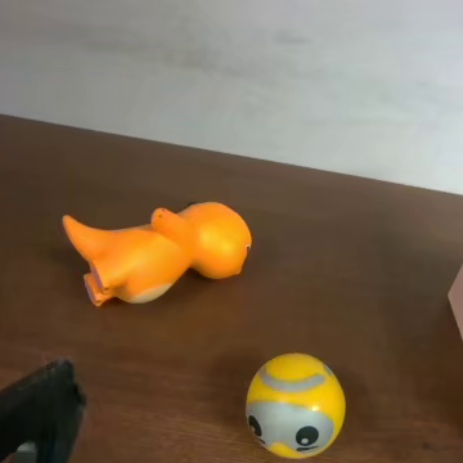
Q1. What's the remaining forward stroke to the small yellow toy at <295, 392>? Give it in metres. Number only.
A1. 0.093

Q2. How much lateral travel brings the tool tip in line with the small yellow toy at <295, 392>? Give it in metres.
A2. 0.007 right

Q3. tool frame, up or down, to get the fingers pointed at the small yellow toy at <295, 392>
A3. down

